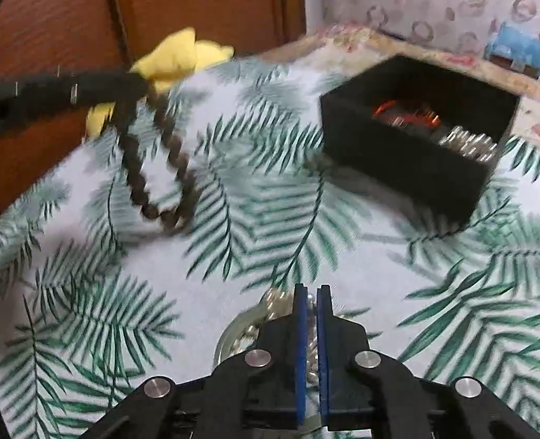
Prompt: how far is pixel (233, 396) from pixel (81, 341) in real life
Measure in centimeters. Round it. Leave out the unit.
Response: 17

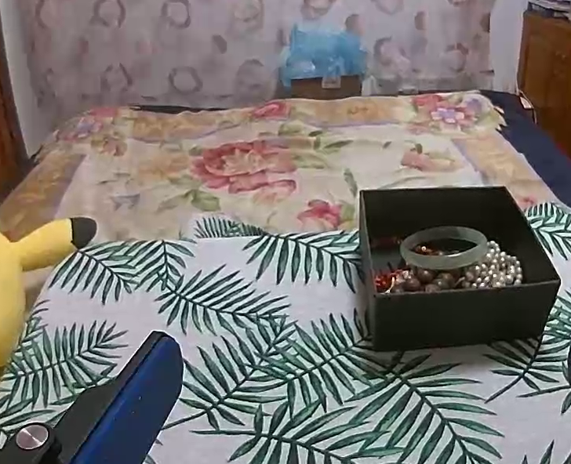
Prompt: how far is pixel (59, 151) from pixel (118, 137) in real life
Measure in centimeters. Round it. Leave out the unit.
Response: 18

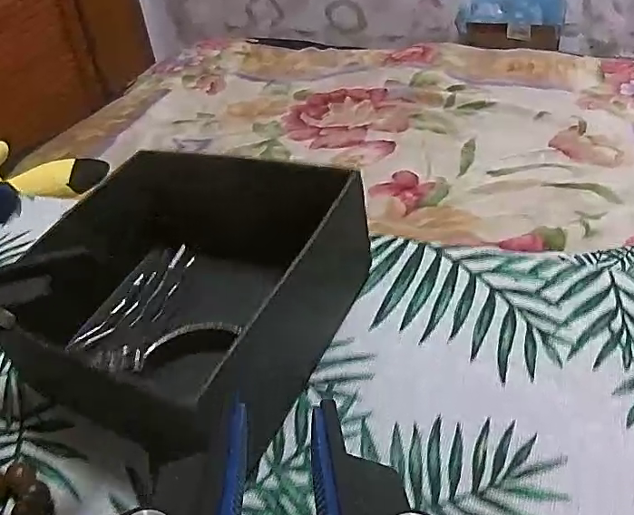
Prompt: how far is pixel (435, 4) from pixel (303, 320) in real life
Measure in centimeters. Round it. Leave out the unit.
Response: 192

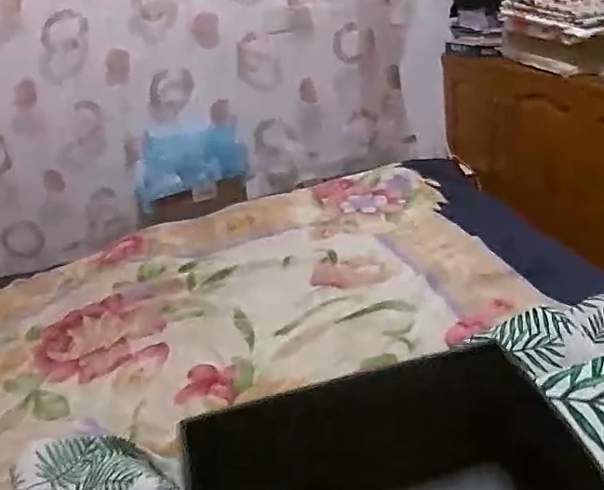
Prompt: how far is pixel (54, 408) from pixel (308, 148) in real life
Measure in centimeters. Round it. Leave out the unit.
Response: 144

